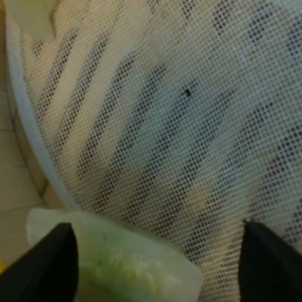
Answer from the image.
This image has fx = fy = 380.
Give the depth of the pale green dumpling at x=127, y=264 relative to the camera. Report lengths in mm. 117 mm.
Give the depth of the spot at x=173, y=68 relative to the camera. Report lengths in mm. 140 mm.
Give the depth of the spot at x=242, y=48 relative to the camera. Report lengths in mm. 133 mm.
Give the depth of the spot at x=272, y=211 relative to the camera. Report lengths in mm. 127 mm.
Give the depth of the spot at x=265, y=176 relative to the camera. Report lengths in mm. 128 mm.
Give the depth of the spot at x=227, y=78 relative to the camera. Report lengths in mm. 135 mm.
depth of the spot at x=48, y=261
Report lengths in mm. 91 mm.
